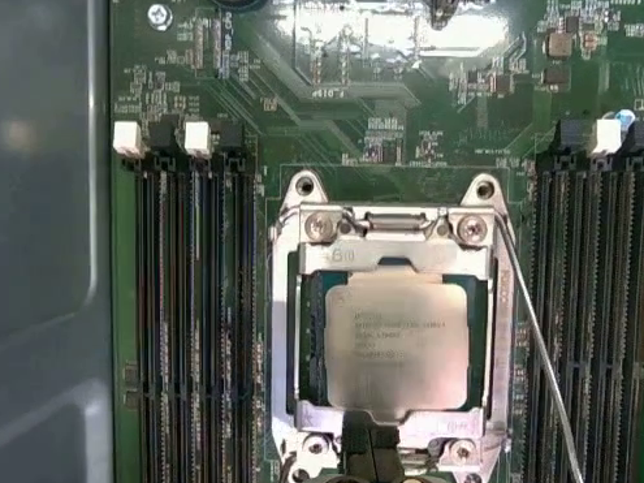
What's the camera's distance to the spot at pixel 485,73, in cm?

15.8 cm, roughly.

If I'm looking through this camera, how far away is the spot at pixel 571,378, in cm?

It's about 15.8 cm away.

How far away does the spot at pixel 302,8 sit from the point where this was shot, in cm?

16.0 cm, roughly.

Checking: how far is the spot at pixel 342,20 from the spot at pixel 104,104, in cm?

Roughly 7.9 cm.

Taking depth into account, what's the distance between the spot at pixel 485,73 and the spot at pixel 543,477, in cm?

Roughly 12.9 cm.

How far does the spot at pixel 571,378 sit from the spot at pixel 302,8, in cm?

Straight line: 14.3 cm.

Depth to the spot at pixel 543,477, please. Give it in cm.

Around 16.1 cm.

